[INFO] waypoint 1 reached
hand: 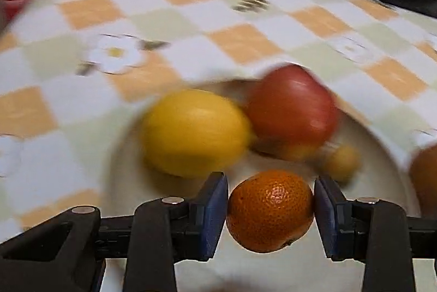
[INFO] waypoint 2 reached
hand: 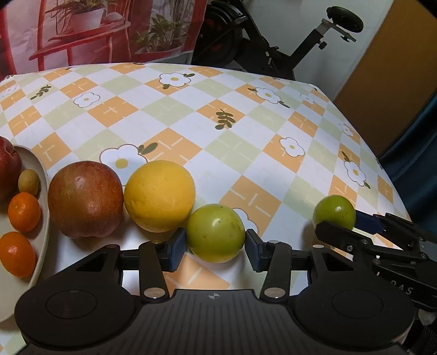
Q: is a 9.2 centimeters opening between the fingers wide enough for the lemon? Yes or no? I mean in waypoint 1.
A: Yes.
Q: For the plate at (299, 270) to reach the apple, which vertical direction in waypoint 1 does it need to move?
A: up
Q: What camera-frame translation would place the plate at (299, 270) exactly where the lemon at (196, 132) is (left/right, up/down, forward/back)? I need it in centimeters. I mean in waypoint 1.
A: left: 5.9; up: 8.3; forward: 0.5
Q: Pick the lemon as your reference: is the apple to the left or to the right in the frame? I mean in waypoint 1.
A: right
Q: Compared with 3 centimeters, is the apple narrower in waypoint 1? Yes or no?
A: No.
